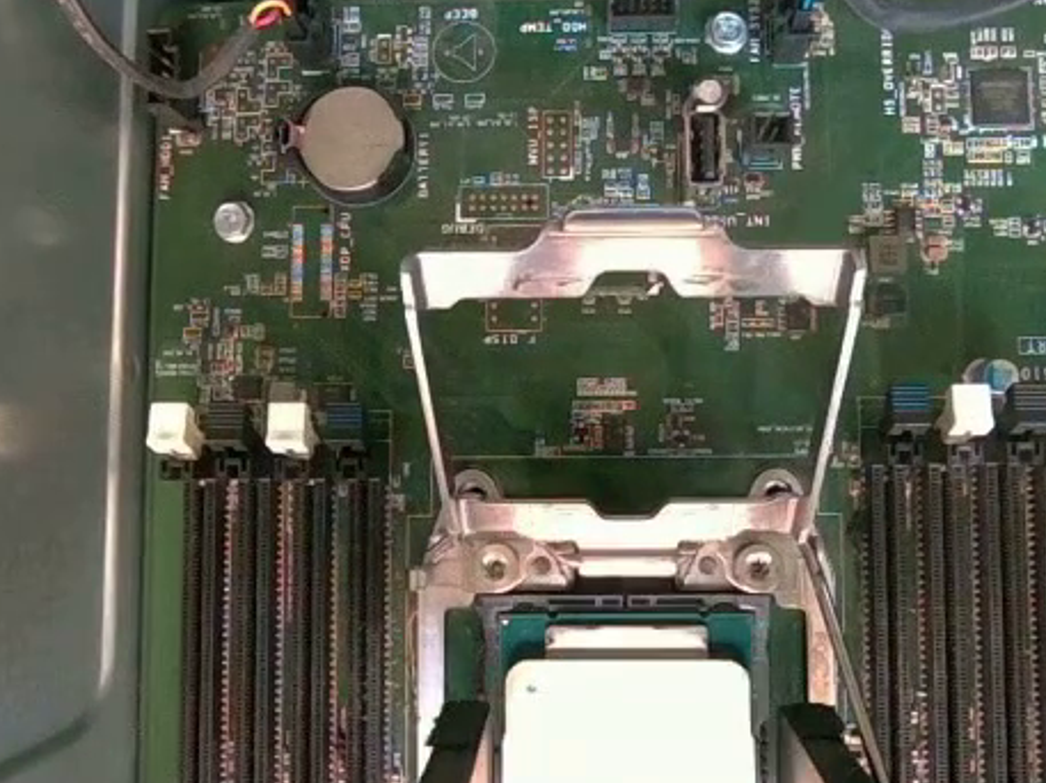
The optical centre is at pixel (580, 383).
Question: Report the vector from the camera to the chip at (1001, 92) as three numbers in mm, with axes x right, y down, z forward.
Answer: (80, -55, 171)

